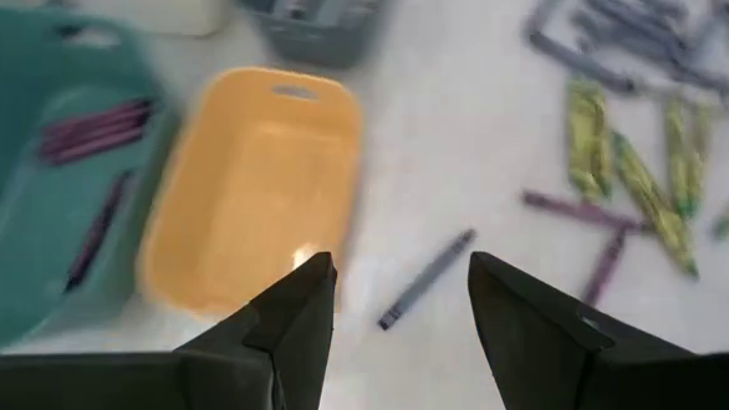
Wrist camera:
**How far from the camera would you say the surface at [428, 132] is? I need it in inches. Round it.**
12 in

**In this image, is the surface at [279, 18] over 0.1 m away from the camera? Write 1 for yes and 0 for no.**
1

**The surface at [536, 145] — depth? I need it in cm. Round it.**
30 cm

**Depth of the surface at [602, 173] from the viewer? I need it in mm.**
291 mm

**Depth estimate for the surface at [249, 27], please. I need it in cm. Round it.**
34 cm

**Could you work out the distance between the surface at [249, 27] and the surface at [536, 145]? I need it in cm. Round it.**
26 cm

